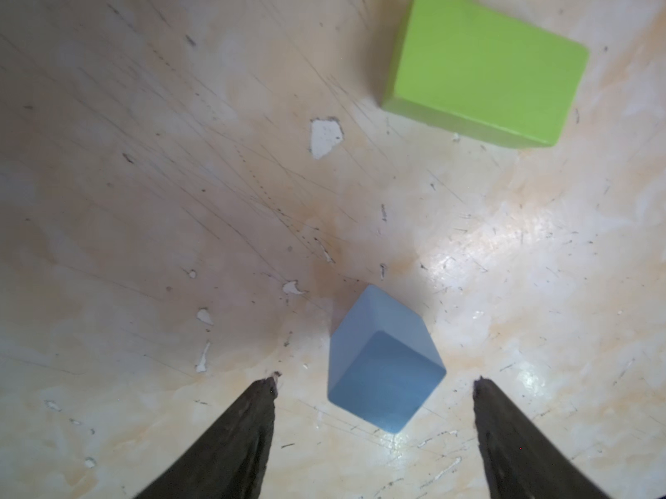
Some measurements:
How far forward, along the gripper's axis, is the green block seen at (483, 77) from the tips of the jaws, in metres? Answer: 0.020 m
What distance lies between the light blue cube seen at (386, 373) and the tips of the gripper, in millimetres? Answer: 14 mm
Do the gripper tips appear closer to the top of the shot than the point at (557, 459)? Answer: Yes
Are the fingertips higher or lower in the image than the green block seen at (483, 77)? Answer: Lower
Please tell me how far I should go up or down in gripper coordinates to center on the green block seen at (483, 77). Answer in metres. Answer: 0.090 m up
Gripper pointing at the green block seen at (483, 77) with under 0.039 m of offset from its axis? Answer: No
